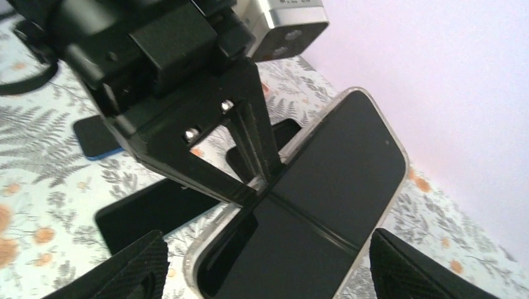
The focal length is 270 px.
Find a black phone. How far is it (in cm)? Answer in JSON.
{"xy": [164, 205], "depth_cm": 34.2}
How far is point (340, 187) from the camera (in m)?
0.147
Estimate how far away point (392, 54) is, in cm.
46.8
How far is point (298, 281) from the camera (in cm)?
12.5
